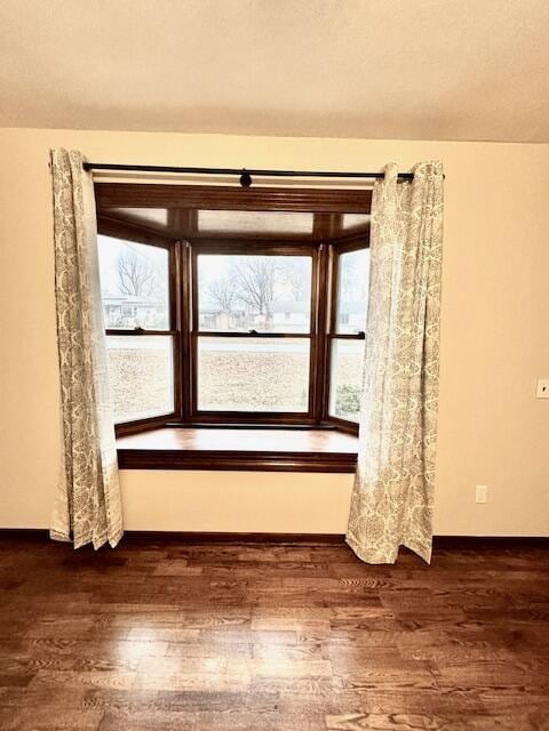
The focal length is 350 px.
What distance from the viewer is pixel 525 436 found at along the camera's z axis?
218 centimetres

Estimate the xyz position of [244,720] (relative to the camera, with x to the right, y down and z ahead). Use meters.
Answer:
(-0.11, 1.26, 1.22)

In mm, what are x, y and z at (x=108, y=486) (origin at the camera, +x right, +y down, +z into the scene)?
(-976, 707, 2027)

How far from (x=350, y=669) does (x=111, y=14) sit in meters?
2.68

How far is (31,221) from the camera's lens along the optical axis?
6.59 ft

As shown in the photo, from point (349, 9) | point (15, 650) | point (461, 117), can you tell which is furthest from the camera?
point (461, 117)

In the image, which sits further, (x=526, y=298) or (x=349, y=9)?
(x=526, y=298)

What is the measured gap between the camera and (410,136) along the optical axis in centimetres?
198

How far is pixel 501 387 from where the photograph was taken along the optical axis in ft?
7.06

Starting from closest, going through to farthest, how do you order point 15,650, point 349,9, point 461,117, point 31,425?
point 349,9
point 15,650
point 461,117
point 31,425

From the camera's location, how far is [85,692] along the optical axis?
130 centimetres

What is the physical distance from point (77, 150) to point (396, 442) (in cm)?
244

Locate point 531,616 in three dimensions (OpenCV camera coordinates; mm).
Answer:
(1262, 1234, 1700)

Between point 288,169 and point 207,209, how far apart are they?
20.8 inches

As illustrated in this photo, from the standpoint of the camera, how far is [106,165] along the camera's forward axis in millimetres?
1896

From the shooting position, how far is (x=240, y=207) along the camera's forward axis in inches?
79.4

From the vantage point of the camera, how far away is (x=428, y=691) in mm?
1332

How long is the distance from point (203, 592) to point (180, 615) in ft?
0.54

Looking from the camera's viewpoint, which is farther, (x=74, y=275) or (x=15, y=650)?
(x=74, y=275)

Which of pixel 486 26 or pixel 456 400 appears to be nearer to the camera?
pixel 486 26

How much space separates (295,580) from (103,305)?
1.96 meters

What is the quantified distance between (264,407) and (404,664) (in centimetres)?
169

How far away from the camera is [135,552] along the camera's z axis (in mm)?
2121
